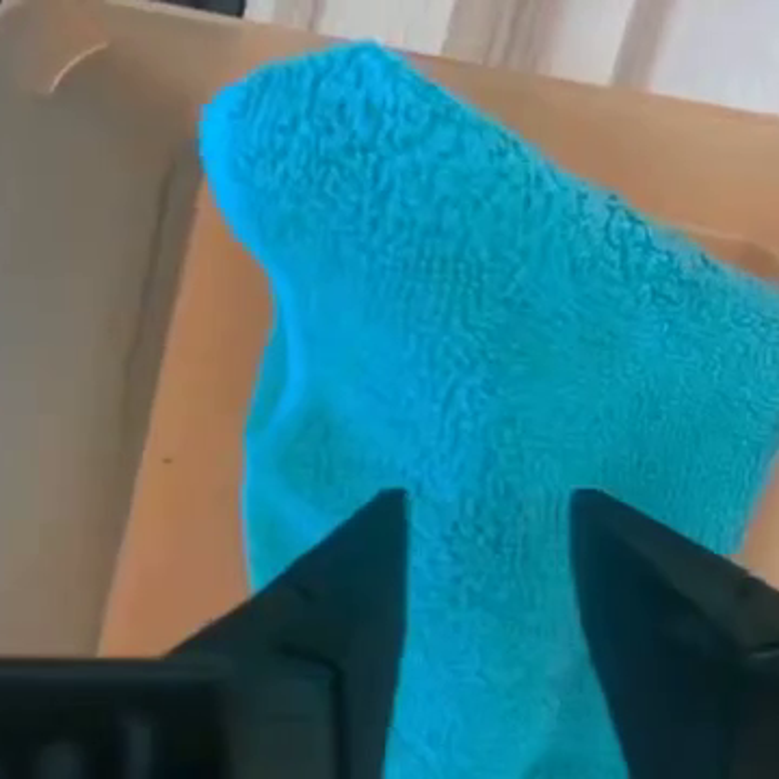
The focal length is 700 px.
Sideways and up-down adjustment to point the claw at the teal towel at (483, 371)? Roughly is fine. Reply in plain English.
To face the teal towel at (483, 371) head-on, the hand should translate 0 cm left and 2 cm up.
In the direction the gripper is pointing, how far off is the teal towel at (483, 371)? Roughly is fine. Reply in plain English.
The remaining forward travel before the fingers are even with the teal towel at (483, 371) is 1 cm.
